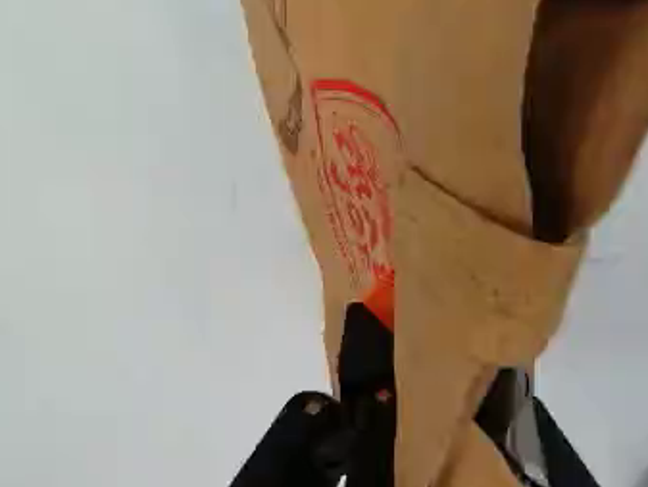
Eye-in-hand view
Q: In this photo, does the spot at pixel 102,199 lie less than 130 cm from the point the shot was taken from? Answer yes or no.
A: Yes
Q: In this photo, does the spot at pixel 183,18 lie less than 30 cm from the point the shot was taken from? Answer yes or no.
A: No
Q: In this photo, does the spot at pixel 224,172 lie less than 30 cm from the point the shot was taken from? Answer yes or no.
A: No
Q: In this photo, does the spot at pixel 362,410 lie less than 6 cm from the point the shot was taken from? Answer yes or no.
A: No
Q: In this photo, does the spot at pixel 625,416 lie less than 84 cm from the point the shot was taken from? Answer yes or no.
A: Yes
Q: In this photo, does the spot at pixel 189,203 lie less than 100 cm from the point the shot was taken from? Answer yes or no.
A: Yes
